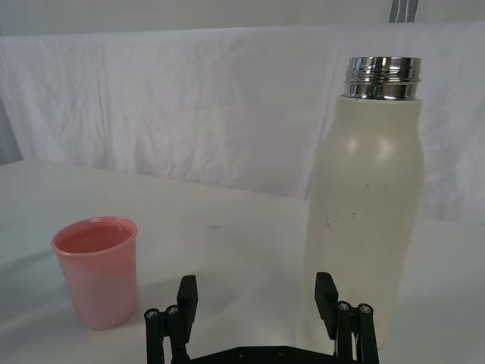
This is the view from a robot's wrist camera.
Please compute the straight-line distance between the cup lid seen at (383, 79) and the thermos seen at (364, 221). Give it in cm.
Around 8.1 cm.
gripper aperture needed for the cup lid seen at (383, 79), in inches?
That'd be about 0.9 in.
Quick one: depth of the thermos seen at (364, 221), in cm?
Looks like 17.5 cm.
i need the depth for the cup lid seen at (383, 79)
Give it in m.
The camera is 0.164 m from the cup lid seen at (383, 79).
